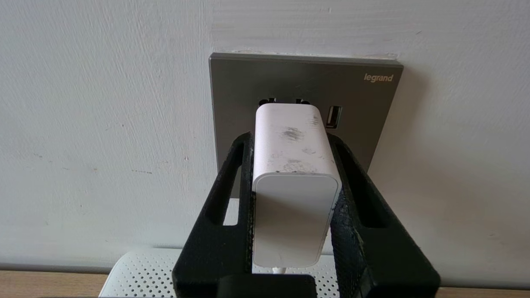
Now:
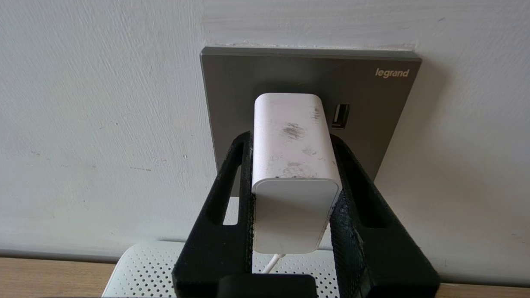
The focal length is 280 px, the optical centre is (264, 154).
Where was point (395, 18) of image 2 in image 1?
[380, 31]
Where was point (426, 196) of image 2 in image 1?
[412, 197]
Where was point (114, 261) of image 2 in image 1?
[106, 271]
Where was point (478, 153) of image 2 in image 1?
[456, 154]
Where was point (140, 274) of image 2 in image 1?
[135, 280]
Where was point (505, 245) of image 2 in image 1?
[486, 246]
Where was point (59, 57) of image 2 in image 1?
[74, 61]
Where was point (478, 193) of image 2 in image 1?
[458, 193]
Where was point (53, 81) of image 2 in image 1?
[65, 84]
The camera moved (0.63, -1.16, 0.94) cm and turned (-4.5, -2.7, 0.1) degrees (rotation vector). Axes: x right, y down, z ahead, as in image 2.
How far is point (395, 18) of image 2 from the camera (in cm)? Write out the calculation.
In image 1: (380, 31)
Lens distortion: small
Corrected for the turn = (380, 31) rotated by (4.5, 2.7, -0.1) degrees = (401, 0)
Disparity in y = 0 - 18 = -18 px
Pixels from centre = 0 - 154 = -154 px
Depth = (focal length * move down - pixels from centre * move ahead) / disparity = (280 * (-1.16) - (-154) * 0.94) / (-18) = (-324.8 - (-144.76)) / (-18) = -180.04 / (-18) = 10.0 cm
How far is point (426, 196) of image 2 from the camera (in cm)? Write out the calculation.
In image 1: (412, 197)
Lens distortion: small
Corrected for the turn = (412, 197) rotated by (4.5, 2.7, -0.1) degrees = (428, 175)
Disparity in y = 175 - 196 = -21 px
Pixels from centre = 175 - 154 = 21 px
Depth = (focal length * move down - pixels from centre * move ahead) / disparity = (280 * (-1.16) - 21 * 0.94) / (-21) = (-324.8 - 19.74) / (-21) = -344.54 / (-21) = 16.4 cm
